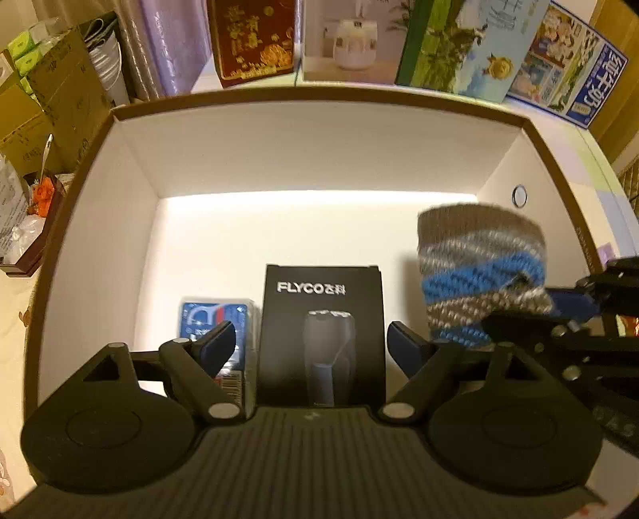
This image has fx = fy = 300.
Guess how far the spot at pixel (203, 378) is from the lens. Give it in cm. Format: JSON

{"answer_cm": 7.3}

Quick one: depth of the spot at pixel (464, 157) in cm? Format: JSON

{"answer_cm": 23.0}

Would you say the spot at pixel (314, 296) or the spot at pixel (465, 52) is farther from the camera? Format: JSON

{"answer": "spot at pixel (465, 52)"}

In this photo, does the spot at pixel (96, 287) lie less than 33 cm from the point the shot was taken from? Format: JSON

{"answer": true}

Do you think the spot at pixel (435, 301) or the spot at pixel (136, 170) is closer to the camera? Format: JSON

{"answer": "spot at pixel (435, 301)"}

